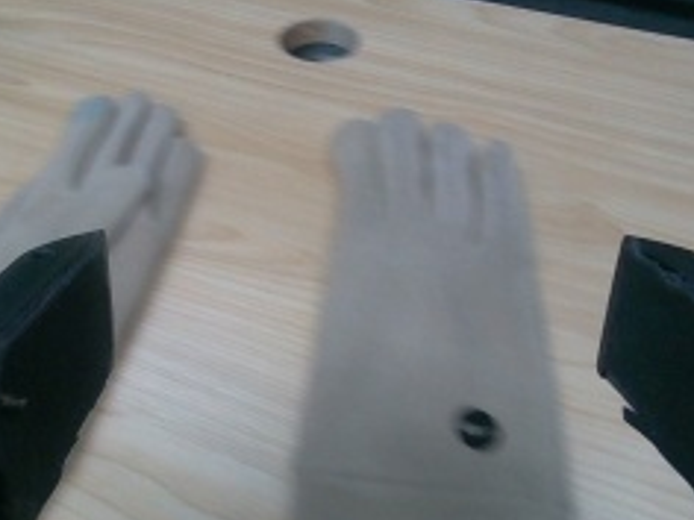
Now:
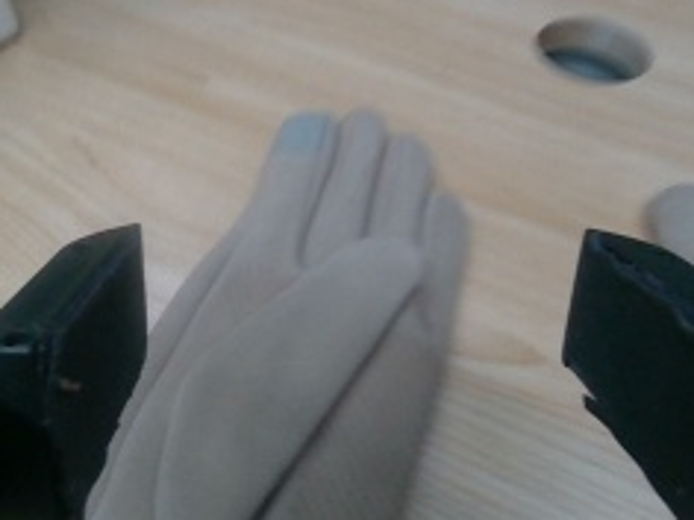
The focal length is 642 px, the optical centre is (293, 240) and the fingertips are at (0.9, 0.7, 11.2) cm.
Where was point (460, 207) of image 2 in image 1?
[198, 148]
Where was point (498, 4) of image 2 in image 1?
[255, 15]
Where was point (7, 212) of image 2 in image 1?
out of view
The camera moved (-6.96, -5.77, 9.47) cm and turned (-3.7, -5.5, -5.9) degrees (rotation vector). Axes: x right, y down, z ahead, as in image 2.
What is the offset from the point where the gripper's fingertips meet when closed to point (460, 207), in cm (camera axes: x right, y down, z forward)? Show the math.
Same point in image 1: (198, 148)
Lens distortion: small
With the camera's turn undone = (198, 148) rotated by (3.7, 5.5, 5.9) degrees = (272, 100)
Shift in x = 272 − 460 = -188 px
Pixels from centre = 272 − 293 = -21 px
Depth = (focal length × move right − pixels from centre × move ahead) / shift = (642 × (-6.96) − (-21) × 9.47) / (-188) = (-4468.32 − (-198.87)) / (-188) = -4269.45 / (-188) = 22.7 cm
Right of the camera = (x − centre x) × depth / focal length = (460 − 293) × 22.7 / 642 = 5.9 cm
Down from the camera = (y − centre y) × depth / focal length = (207 − 240) × 22.7 / 642 = -1.2 cm
Offset = (right, down, depth) − fingertips = (5.9, -1.2, 22.7) − (0.9, 0.7, 11.2) = (5.0, -1.9, 11.5) cm
Is that point where the fingertips would close? no
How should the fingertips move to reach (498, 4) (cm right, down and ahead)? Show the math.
Same point in image 1: (255, 15)
Lens distortion: small
With the camera's turn undone = (255, 15) rotated by (3.7, 5.5, 5.9) degrees = (343, -32)
Shift in x = 343 − 498 = -155 px
Pixels from centre = 343 − 293 = 50 px
Depth = (focal length × move right − pixels from centre × move ahead) / shift = (642 × (-6.96) − 50 × 9.47) / (-155) = (-4468.32 − 473.5) / (-155) = -4941.82 / (-155) = 31.9 cm
Right of the camera = (x − centre x) × depth / focal length = (498 − 293) × 31.9 / 642 = 10.2 cm
Down from the camera = (y − centre y) × depth / focal length = (4 − 240) × 31.9 / 642 = -11.7 cm
Offset = (right, down, depth) − fingertips = (10.2, -11.7, 31.9) − (0.9, 0.7, 11.2) = (9.3, -12.4, 20.7) cm
Is that point where the fingertips would close? no
